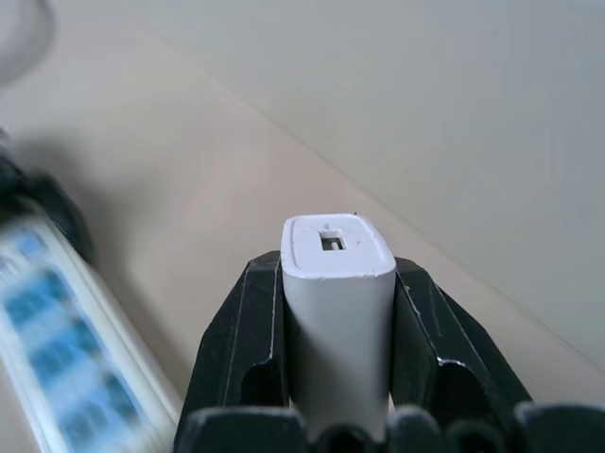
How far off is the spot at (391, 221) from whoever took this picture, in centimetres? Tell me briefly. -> Close to 27.7cm.
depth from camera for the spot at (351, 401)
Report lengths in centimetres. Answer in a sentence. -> I'd estimate 7.4cm.
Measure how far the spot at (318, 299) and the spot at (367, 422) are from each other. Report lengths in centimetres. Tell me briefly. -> Close to 2.9cm.
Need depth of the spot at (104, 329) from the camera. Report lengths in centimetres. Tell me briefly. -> About 20.8cm.
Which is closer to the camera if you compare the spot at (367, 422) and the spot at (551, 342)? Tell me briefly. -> The spot at (367, 422), it seems.
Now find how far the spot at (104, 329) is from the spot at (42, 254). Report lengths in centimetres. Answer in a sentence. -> The distance is about 7.3cm.
